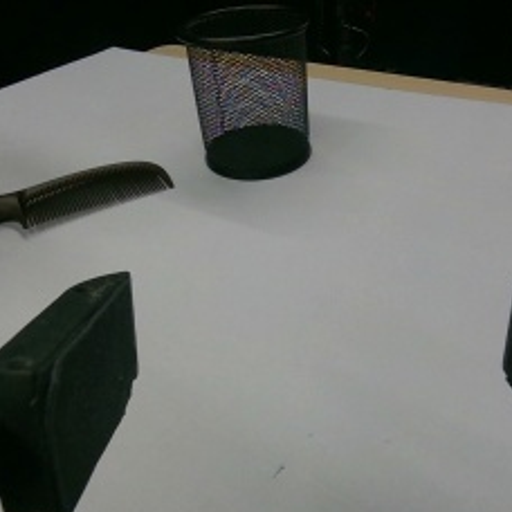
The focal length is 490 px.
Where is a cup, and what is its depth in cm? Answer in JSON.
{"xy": [248, 48], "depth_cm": 29.5}
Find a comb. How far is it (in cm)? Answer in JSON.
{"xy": [111, 185], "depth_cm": 35.5}
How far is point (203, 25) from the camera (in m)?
0.345
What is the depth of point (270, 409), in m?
0.206
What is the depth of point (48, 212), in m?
0.336
